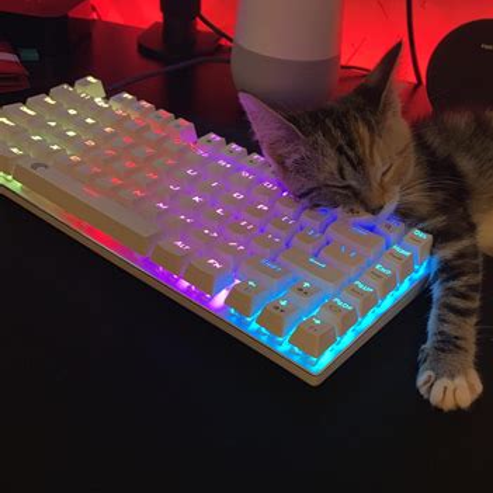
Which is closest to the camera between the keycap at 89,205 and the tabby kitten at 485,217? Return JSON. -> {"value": "keycap"}
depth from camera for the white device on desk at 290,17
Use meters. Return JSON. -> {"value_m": 0.719}
